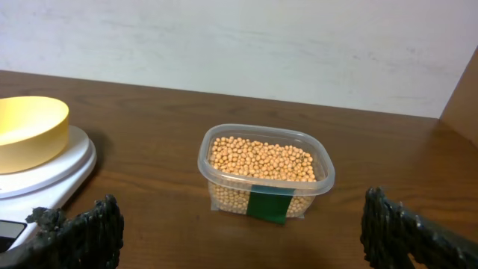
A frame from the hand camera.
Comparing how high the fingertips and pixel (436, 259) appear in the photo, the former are higher.
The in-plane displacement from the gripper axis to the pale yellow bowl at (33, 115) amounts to 0.275m left and 0.041m down.
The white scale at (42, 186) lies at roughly 0.265m from the camera.
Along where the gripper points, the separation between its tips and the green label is 0.145m.
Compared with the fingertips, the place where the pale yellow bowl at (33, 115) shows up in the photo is higher.
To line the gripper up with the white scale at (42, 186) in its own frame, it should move 0.216m left and 0.092m down.
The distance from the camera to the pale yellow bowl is 0.323m.
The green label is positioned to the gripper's right.
